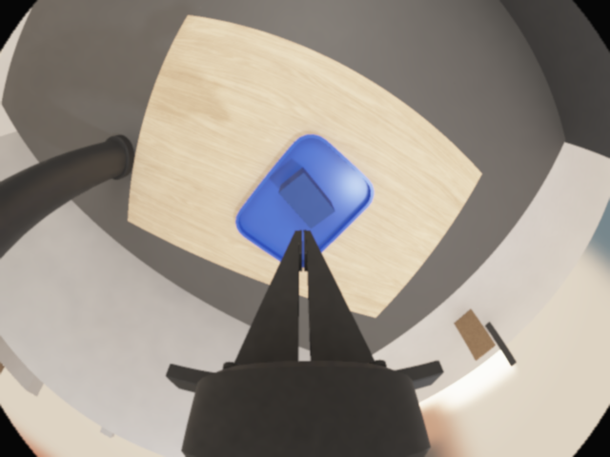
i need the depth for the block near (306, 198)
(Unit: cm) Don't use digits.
Thirty-two centimetres.

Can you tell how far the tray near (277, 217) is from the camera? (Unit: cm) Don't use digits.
Thirty-eight centimetres.

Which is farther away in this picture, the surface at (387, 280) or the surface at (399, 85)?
The surface at (387, 280).

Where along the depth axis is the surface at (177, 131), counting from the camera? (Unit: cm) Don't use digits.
Thirty-one centimetres.

